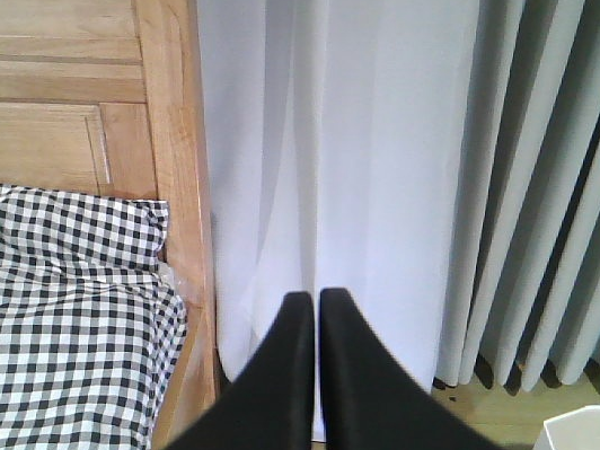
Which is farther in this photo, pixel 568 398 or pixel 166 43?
pixel 568 398

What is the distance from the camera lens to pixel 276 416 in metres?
0.074

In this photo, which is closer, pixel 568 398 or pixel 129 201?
pixel 129 201

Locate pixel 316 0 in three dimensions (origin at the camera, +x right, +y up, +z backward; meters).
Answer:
(0.022, 0.297, -0.727)

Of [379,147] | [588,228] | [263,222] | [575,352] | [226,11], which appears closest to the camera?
[226,11]

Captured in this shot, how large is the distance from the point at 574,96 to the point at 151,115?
0.699 metres

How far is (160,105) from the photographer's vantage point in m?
0.736

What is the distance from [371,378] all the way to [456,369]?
124.4cm

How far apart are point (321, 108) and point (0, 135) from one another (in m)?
0.446

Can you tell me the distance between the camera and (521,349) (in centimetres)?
127.0

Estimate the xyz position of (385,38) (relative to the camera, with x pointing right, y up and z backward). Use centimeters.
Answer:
(12.4, 27.1, -80.1)

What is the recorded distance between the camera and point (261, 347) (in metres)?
0.095

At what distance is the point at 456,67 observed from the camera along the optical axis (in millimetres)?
804

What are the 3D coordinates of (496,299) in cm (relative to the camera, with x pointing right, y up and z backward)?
(42.4, -16.0, -121.6)

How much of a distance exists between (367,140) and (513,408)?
0.773m

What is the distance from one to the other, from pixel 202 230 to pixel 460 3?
0.494 meters

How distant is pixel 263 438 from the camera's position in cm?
6.9

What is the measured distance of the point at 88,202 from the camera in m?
0.800

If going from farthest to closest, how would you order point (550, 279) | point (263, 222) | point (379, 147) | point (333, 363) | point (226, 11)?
1. point (550, 279)
2. point (263, 222)
3. point (379, 147)
4. point (226, 11)
5. point (333, 363)

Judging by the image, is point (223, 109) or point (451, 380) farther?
point (451, 380)

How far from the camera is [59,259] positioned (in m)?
0.772

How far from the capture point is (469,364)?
1.253 meters

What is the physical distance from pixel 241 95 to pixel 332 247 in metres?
0.281
